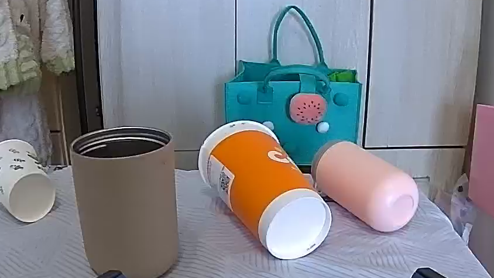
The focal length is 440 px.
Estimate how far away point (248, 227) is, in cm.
36.0
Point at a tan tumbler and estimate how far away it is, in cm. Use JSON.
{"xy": [123, 167], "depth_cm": 26.7}
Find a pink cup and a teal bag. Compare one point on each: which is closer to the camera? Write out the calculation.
Pink cup: at (357, 180), depth ~ 39.5 cm
Teal bag: at (309, 106), depth ~ 90.0 cm
Comparison: 39.5 < 90.0
Closer: pink cup
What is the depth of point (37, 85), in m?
0.884
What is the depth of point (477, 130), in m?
0.998
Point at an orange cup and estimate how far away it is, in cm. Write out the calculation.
Pixel: (240, 161)
Opposite edges: (236, 215), (294, 163)
Span in the image = sqrt((294 - 236)**2 + (215 - 163)**2) = 78 px
True span ~ 6.5 cm
Distance = focal length * true span / span in the image = 440 * 6.5 / 78 = 36.7 cm
